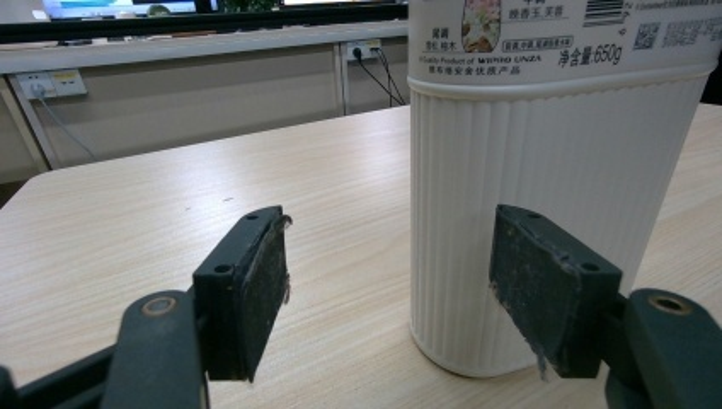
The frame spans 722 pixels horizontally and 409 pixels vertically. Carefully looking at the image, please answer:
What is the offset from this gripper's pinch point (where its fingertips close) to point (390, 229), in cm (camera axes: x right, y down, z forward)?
(1.1, 1.0, 14.7)

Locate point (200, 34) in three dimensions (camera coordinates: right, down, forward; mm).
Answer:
(-621, -654, 1415)

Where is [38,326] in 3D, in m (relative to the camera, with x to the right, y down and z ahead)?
(-0.169, 0.064, 0.192)

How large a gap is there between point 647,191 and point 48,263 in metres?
0.329

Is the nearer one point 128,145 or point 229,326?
point 229,326

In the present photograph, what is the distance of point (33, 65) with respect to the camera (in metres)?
1.187

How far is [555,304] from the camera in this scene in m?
0.074

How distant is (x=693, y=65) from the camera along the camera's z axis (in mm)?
105

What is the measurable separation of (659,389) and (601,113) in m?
0.081

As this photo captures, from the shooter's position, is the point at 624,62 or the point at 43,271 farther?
the point at 43,271

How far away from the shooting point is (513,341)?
14.1 cm

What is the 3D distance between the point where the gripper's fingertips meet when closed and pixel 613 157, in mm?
73

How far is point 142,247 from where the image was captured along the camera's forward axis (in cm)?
25.6

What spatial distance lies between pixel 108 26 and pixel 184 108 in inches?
23.61

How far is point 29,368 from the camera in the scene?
167 millimetres

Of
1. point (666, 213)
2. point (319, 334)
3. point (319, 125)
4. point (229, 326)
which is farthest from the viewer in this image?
point (319, 125)

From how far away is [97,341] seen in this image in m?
0.180

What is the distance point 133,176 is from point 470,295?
37.9cm

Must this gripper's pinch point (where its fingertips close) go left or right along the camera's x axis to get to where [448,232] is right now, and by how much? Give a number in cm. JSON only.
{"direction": "right", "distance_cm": 1.9}

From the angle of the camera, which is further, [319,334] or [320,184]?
[320,184]

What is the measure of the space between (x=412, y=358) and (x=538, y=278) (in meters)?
0.097

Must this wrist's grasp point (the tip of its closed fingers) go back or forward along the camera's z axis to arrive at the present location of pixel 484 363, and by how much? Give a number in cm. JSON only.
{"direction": "forward", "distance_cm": 3.3}

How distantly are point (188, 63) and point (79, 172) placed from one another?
1173mm

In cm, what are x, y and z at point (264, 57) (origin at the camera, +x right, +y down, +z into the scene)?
(-40.0, -61.2, 152.8)

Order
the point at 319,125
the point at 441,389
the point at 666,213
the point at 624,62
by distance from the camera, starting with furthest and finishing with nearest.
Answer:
the point at 319,125 → the point at 666,213 → the point at 441,389 → the point at 624,62

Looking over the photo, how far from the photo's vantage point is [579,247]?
0.075 meters

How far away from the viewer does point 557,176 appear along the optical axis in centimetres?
9.9
